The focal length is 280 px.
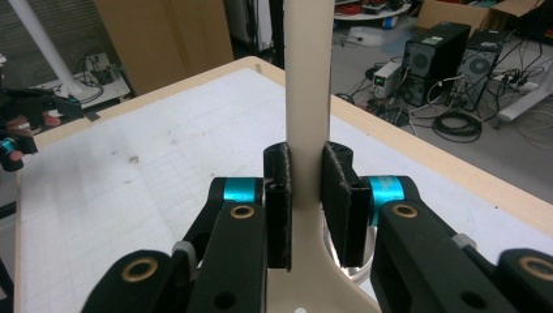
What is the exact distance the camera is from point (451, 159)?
0.434 m

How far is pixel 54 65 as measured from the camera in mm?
1895

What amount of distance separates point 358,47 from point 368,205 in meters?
2.573

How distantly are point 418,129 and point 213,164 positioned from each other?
1354mm

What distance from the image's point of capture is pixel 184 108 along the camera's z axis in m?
0.601

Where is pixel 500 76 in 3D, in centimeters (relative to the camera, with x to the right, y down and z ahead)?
(136.6, -49.2, 170.8)

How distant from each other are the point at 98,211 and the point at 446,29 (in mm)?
1825

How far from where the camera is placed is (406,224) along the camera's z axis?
63 mm

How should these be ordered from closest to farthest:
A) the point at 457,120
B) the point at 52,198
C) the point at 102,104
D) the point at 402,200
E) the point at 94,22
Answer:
1. the point at 402,200
2. the point at 52,198
3. the point at 457,120
4. the point at 102,104
5. the point at 94,22

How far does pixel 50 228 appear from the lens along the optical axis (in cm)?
39.0

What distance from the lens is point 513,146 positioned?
132.9cm

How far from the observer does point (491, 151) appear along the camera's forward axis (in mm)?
1320

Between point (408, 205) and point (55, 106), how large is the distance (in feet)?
1.669

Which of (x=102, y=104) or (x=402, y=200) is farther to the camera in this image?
(x=102, y=104)

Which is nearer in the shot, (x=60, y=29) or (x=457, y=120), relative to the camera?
(x=457, y=120)

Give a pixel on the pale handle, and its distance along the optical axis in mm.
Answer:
[308, 91], 96 mm

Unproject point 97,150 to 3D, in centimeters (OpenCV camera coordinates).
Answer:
(-33.0, -1.2, 51.9)

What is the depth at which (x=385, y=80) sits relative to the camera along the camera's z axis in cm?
163.0
